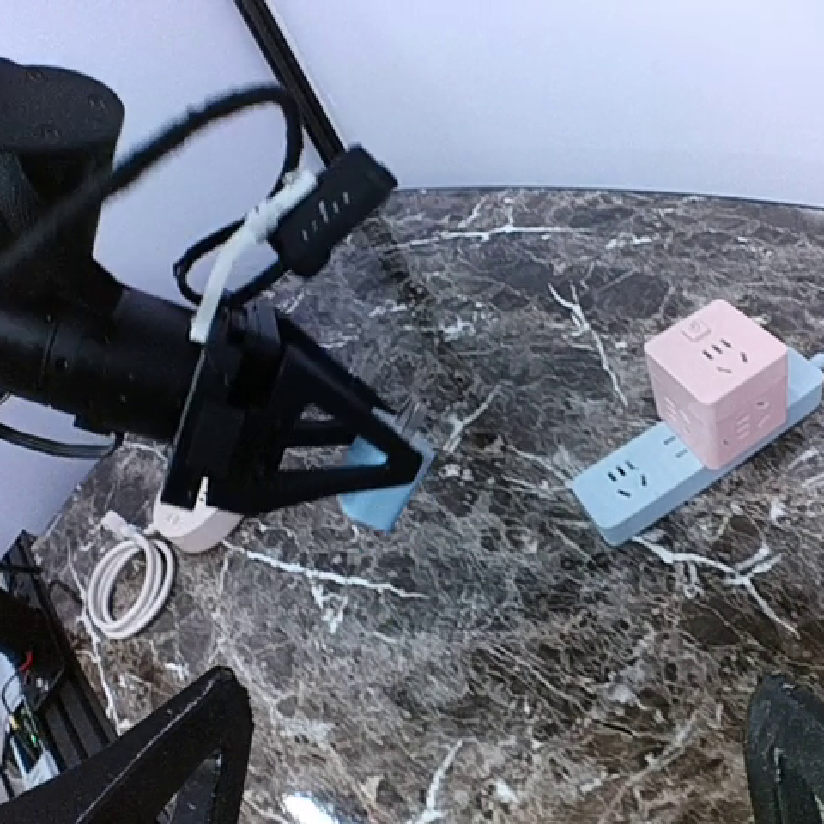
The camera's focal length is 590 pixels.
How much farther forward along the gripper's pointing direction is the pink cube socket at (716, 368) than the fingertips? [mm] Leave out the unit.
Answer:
209
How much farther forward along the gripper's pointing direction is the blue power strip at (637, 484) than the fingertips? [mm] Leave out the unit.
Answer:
218
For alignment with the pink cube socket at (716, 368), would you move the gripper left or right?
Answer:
right
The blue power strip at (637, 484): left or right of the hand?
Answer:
right
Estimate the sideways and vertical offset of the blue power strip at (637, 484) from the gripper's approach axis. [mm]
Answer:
right by 79, down by 92
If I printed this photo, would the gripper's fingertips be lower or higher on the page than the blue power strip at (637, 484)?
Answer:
lower
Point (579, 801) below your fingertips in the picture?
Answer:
yes
